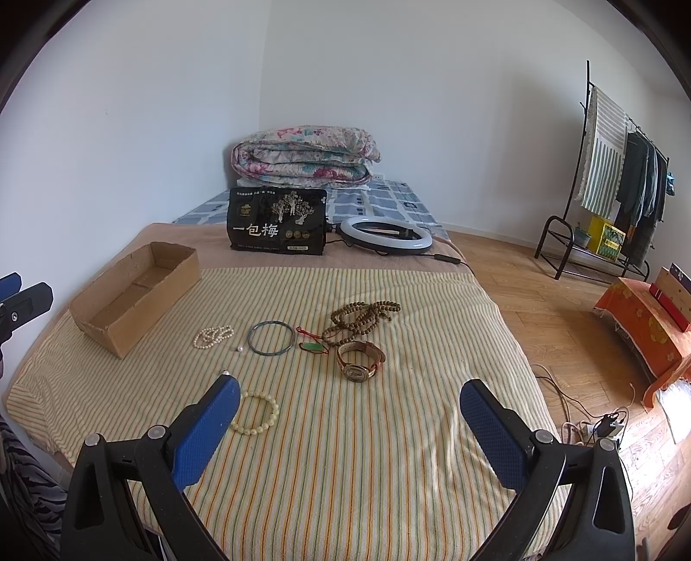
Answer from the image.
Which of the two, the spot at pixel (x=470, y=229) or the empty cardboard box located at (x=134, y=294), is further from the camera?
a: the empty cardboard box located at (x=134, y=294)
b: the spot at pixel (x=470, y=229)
b
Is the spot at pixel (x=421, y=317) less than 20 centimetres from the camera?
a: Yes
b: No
b
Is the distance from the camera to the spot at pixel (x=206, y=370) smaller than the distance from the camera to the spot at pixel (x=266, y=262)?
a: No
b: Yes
b
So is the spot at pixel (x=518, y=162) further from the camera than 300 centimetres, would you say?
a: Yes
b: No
b
